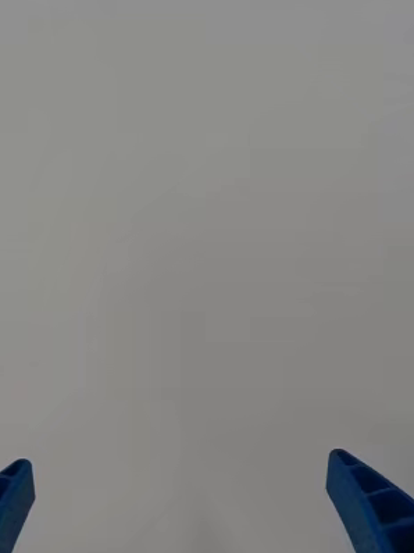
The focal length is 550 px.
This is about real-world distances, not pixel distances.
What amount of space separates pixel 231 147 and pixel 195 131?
1.9 cm

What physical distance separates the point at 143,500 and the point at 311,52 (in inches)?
8.46

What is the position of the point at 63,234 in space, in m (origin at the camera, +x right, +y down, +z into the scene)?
(-0.068, -0.020, 0.258)

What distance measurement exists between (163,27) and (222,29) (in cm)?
2.8

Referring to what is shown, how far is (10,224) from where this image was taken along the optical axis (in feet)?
0.873

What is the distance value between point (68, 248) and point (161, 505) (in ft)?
0.423

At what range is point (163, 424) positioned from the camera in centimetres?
24.5

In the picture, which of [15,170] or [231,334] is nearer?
[231,334]

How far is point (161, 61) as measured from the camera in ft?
0.837

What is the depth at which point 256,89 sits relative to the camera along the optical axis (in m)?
0.243

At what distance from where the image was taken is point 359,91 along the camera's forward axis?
233mm

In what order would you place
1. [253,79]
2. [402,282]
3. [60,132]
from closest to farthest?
[402,282] → [253,79] → [60,132]

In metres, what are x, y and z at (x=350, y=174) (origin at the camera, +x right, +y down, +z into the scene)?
(0.059, -0.042, 0.231)

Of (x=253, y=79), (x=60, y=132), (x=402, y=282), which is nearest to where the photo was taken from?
(x=402, y=282)

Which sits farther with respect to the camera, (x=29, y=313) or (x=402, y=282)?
(x=29, y=313)

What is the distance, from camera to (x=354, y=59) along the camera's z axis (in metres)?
0.234

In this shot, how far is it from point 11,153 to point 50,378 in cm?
11.3

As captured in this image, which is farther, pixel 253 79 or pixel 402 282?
pixel 253 79

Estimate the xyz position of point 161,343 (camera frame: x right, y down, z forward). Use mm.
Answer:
(-20, 30, 243)

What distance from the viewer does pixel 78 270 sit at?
25.4cm

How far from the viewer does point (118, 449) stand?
0.828 feet

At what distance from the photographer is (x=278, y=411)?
231 millimetres

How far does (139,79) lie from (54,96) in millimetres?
44
